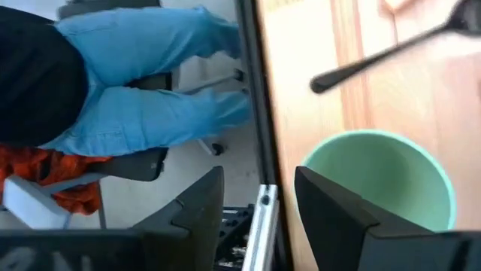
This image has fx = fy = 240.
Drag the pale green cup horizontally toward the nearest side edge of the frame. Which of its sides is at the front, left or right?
right
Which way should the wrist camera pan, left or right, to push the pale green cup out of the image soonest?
left
